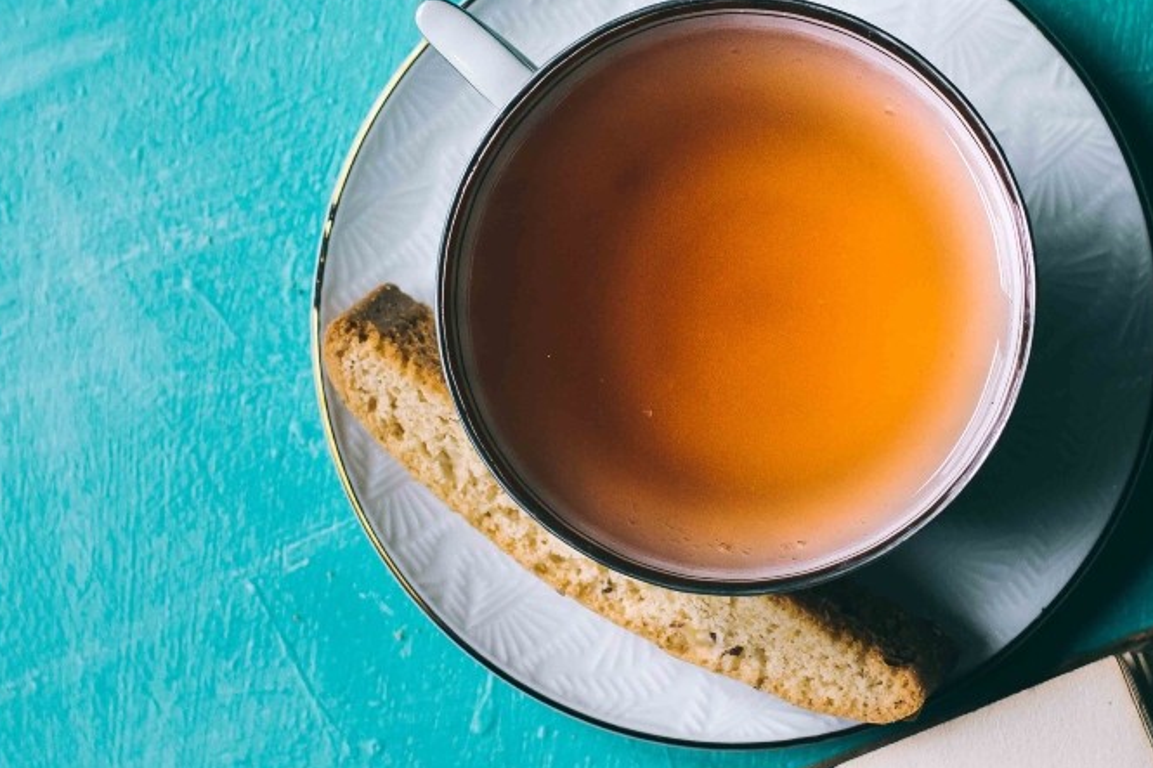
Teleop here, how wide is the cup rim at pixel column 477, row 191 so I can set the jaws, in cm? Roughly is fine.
That'd be about 10 cm.
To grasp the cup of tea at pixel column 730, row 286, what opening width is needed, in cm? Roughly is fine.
Best guess: 10 cm.
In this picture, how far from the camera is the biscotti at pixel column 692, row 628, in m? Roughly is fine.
It's 0.37 m away.
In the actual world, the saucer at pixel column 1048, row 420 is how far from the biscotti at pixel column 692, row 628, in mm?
They're about 75 mm apart.
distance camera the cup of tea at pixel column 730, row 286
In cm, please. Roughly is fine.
34 cm or so.
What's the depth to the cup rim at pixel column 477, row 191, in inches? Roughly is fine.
The cup rim at pixel column 477, row 191 sits about 13 in away.
